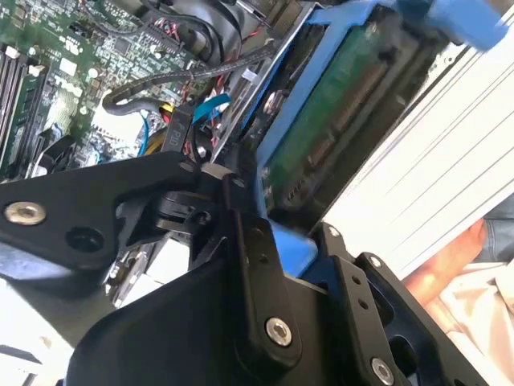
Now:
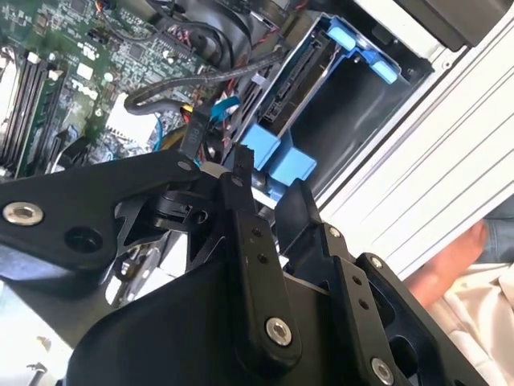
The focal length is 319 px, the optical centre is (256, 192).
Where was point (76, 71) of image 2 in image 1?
[59, 67]
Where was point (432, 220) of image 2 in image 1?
[430, 220]
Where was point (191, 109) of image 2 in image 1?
[171, 109]
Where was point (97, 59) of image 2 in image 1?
[81, 54]
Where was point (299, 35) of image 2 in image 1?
[290, 26]
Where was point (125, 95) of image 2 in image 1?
[110, 92]
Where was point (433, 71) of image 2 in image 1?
[435, 66]
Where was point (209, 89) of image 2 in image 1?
[199, 86]
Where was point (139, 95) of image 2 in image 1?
[119, 93]
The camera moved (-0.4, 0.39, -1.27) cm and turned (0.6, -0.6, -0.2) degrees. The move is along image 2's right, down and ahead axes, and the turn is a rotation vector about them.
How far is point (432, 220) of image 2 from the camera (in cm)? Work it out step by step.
Match in image 1: (430, 220)
Lens distortion: small
Corrected for the turn = (430, 220) rotated by (-0.6, 0.6, 0.2) degrees = (434, 224)
Disparity in y = 224 - 220 = 4 px, too small to triangulate
Depth ≈ 43.3 cm
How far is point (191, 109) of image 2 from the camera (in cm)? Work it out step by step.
Match in image 1: (171, 109)
Lens distortion: small
Corrected for the turn = (171, 109) rotated by (-0.6, 0.6, 0.2) degrees = (175, 112)
Disparity in x = 175 - 191 = -16 px
Pixels from centre = 175 - 256 = -81 px
Depth = (focal length × move right - pixels from centre × move ahead) / disparity = (319 × (-0.4) - (-81) × (-1.27)) / (-16) = (-127.6 - 102.87) / (-16) = -230.47 / (-16) = 14.4 cm
